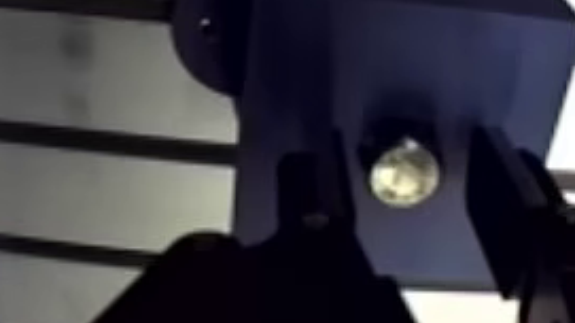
> How wide is the shiny bolt near (406, 164), for grasping purposes?
Maybe 1.5cm.
> Find the depth of the shiny bolt near (406, 164).
The depth is 17.8cm.
